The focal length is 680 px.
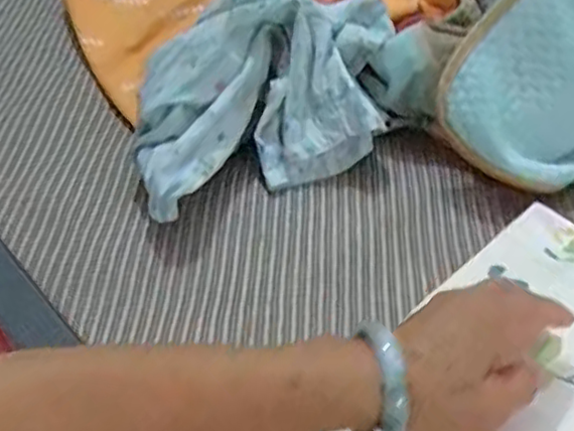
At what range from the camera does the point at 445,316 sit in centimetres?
37.1

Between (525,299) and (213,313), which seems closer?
(525,299)

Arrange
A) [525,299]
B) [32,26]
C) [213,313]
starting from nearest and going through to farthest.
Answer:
[525,299], [213,313], [32,26]

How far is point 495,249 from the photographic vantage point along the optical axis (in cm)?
52.4

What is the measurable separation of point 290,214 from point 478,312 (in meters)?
0.231

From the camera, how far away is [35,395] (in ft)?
0.876

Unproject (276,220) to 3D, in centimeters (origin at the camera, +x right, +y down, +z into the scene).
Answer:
(-0.9, 0.4, 56.6)

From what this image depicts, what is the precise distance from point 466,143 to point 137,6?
1.414 feet

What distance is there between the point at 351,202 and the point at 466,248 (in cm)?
10.1

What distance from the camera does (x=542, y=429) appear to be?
0.398 m

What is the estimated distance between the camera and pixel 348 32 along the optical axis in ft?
1.968

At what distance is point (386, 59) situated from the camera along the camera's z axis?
590mm

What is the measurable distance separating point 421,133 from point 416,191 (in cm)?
7.0

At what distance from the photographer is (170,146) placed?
536mm

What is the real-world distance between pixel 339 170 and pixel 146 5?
13.51 inches

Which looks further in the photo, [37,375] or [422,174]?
[422,174]

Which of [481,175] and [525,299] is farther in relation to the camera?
[481,175]

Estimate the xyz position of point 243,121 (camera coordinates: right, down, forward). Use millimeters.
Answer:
(-37, -80, 577)

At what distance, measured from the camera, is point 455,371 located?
346 millimetres

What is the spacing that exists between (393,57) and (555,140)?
0.151 m

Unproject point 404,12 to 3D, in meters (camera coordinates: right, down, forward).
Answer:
(0.110, -0.191, 0.642)

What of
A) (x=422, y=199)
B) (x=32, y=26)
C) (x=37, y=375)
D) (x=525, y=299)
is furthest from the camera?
(x=32, y=26)

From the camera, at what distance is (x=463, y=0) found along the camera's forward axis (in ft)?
2.032
